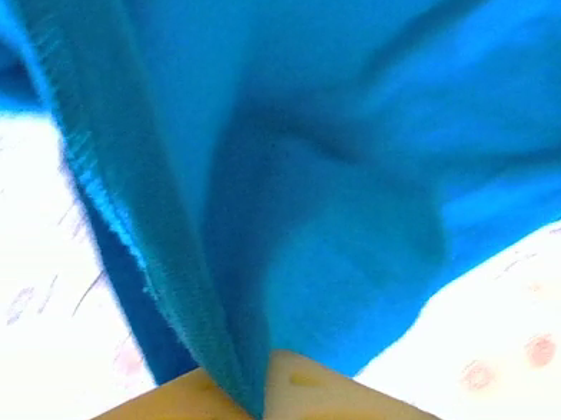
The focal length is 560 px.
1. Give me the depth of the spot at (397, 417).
around 0.071 m
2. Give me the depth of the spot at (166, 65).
around 0.237 m
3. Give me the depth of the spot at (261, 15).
around 0.254 m
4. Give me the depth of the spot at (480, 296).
around 0.317 m
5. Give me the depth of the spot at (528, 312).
around 0.328 m
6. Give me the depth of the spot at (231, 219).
around 0.260 m
